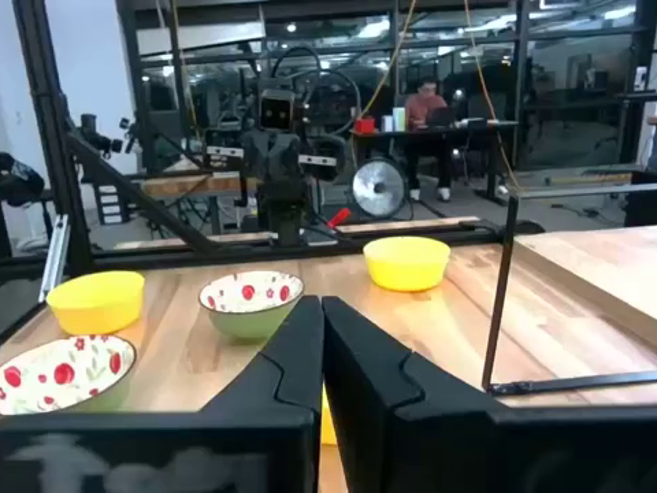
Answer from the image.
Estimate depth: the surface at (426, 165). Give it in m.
4.255 metres
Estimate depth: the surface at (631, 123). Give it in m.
4.217 metres
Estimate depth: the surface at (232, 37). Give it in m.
3.953 metres
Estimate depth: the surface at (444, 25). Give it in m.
3.907 metres
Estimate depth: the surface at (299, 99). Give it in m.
0.594 metres
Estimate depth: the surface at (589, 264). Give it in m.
0.283 metres
